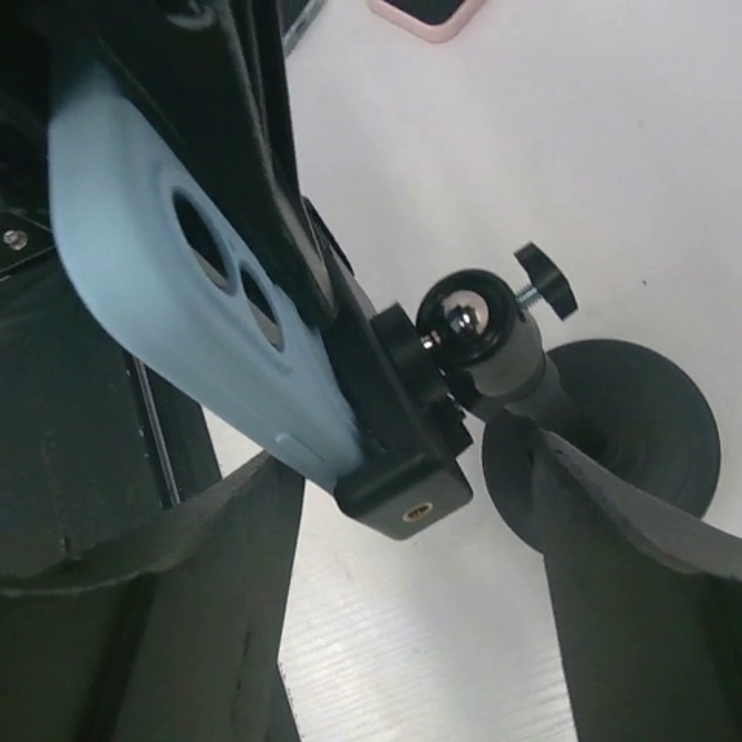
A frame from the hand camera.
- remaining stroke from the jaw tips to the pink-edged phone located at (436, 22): 34 centimeters
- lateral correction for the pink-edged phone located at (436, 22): 1 centimeter to the right
